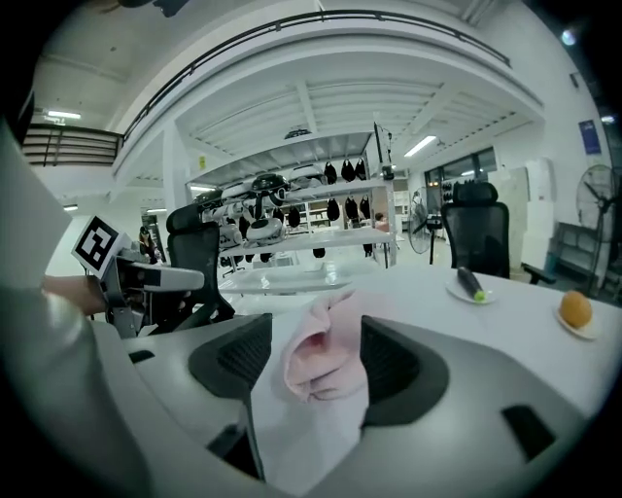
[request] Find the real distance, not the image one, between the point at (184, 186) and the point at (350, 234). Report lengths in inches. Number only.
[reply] 69.4
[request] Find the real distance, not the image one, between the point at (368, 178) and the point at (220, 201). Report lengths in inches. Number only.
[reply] 60.4
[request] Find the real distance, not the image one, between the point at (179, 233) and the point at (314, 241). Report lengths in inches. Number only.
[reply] 38.1
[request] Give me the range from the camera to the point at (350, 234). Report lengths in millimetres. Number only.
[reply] 1265
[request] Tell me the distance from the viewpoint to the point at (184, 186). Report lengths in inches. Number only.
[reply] 46.3
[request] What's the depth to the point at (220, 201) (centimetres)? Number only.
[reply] 122.0
